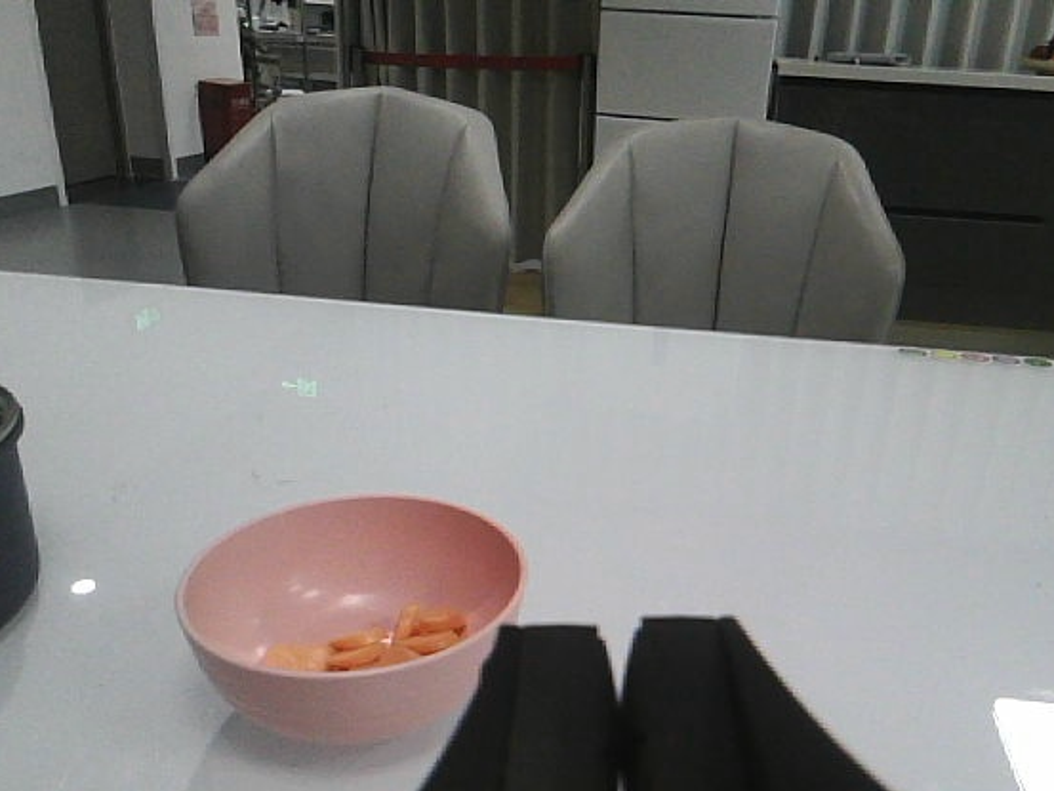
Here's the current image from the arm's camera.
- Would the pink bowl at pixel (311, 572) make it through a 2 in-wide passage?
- no
